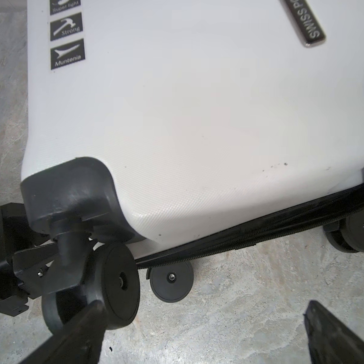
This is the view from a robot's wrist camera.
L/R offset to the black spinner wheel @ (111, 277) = left by 2.3 in
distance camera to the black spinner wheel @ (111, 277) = 5.4 in
